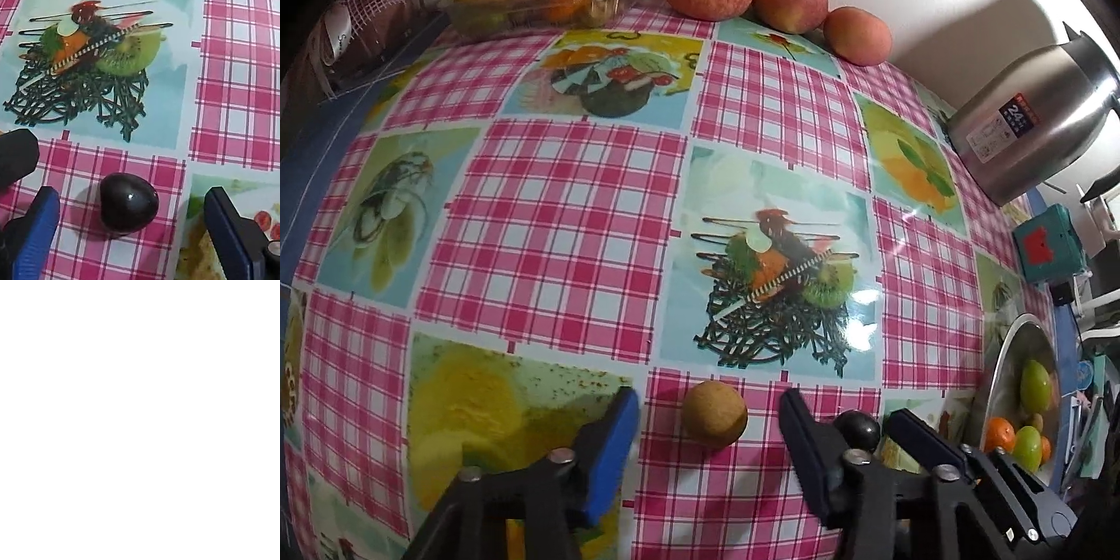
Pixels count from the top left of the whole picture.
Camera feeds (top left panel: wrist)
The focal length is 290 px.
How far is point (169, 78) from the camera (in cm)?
14.8
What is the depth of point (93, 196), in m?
0.135
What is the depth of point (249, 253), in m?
0.072
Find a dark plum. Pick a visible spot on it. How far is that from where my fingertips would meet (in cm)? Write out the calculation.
Where the fingertips would meet: pixel (131, 197), depth ≈ 12.9 cm
Dark plum: pixel (129, 203), depth ≈ 11.3 cm
Ahead = object depth − fingertip depth = 11.3 − 12.9 = -1.6 cm
Right of the fingertips ≈ -0.1 cm
Down from the fingertips ≈ -0.2 cm
Total distance = √(ahead² + right² + down²) = √((-1.6)² + (-0.1)² + (-0.2)²) = 1.6 cm
